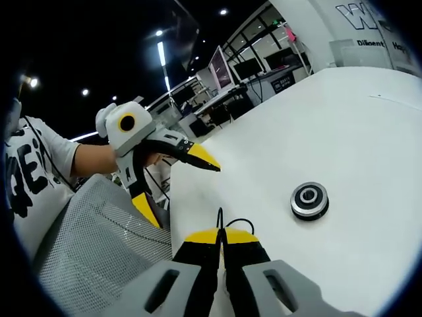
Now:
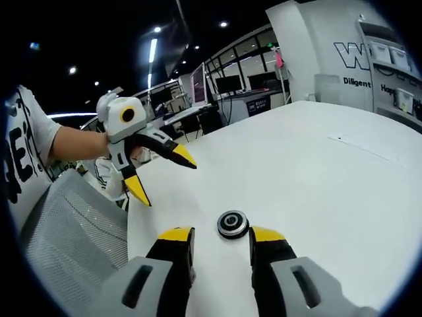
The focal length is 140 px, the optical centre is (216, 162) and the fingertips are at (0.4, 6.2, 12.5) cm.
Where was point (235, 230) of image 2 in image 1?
[314, 207]
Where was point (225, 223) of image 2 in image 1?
[302, 199]
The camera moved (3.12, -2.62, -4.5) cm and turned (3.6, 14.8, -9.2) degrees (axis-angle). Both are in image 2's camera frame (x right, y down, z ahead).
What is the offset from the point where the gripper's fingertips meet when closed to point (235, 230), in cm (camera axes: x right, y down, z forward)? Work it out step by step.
In image 1: (314, 207)
Lens distortion: too large to triangulate
Estimated depth ≈ 16.6 cm
Right of the camera ≈ 2.3 cm
Down from the camera ≈ 8.9 cm
Offset = (right, down, depth) − fingertips = (2.3, 8.9, 16.6) − (0.4, 6.2, 12.5) = (1.9, 2.7, 4.1) cm
Between the fingers? no
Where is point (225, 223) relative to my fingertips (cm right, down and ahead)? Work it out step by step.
In image 1: (302, 199)
Lens distortion: too large to triangulate
Estimated depth ≈ 17.7 cm
Right of the camera ≈ 1.2 cm
Down from the camera ≈ 8.2 cm
Offset = (right, down, depth) − fingertips = (1.2, 8.2, 17.7) − (0.4, 6.2, 12.5) = (0.8, 2.0, 5.2) cm
Between the fingers? no
